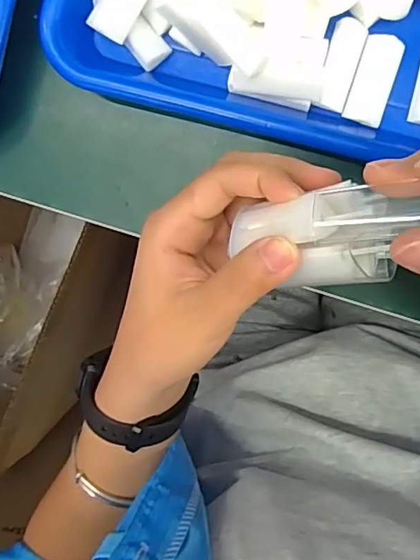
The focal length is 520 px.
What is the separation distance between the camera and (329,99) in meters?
0.27

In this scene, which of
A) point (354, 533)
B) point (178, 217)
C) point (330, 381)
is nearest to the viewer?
point (178, 217)

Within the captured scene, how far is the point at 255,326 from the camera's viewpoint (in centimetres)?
47.0

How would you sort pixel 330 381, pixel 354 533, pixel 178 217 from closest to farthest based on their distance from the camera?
pixel 178 217 → pixel 354 533 → pixel 330 381

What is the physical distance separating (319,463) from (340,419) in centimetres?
3.6

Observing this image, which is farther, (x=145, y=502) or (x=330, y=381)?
(x=330, y=381)

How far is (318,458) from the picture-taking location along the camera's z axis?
353mm

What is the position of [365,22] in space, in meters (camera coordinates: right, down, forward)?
(0.082, -0.136, 0.254)

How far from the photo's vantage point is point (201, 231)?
231 millimetres

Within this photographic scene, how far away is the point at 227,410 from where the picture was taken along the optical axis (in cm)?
39.5

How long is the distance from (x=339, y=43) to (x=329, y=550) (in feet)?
0.83

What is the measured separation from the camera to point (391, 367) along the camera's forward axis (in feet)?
1.25

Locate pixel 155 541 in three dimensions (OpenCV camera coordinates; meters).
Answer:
(-0.023, 0.118, 0.249)

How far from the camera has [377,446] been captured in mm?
326

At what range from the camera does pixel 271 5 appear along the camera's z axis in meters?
0.24

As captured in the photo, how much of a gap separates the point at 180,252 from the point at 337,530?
0.16m

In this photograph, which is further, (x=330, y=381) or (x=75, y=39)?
(x=330, y=381)

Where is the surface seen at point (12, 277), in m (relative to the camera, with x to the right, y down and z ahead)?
(-0.267, -0.007, 0.743)

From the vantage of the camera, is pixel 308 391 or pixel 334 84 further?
pixel 308 391

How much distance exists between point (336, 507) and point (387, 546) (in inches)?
1.34

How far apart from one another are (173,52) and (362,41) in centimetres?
10.4

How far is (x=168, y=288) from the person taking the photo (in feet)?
0.76

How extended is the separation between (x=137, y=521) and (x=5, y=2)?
26.4cm
